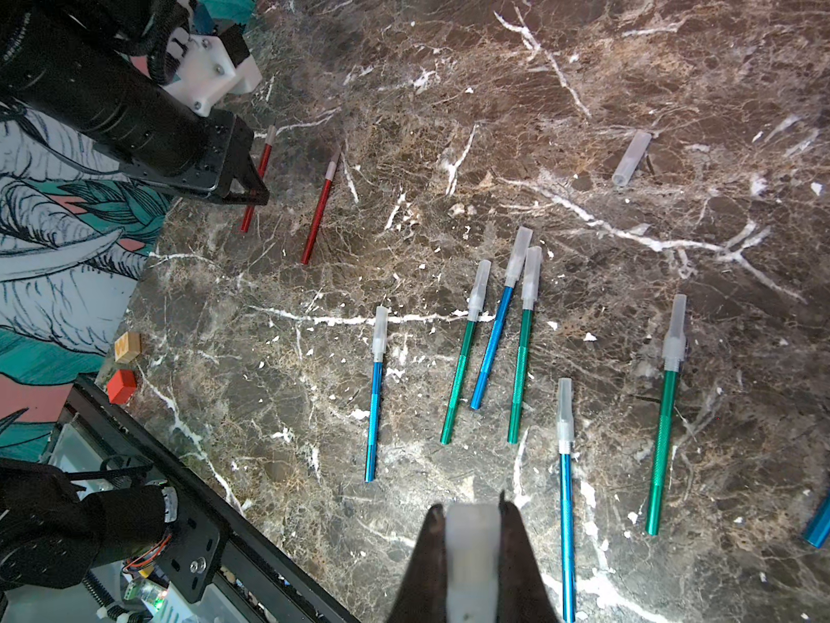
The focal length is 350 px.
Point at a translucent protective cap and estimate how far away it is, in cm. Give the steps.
Location: (514, 267)
Opposite edges: (509, 286), (526, 228)
Size in the image = √((526 - 509)² + (286 - 228)²) = 60 px
Actual size ≈ 4.7 cm
Depth = focal length × actual size / size in the image = 350 × 4.7 / 60 = 27.4 cm
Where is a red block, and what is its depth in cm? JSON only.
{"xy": [120, 388], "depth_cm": 45.5}
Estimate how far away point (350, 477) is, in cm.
30.9
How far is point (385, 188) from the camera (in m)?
0.37
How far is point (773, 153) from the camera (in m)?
0.24
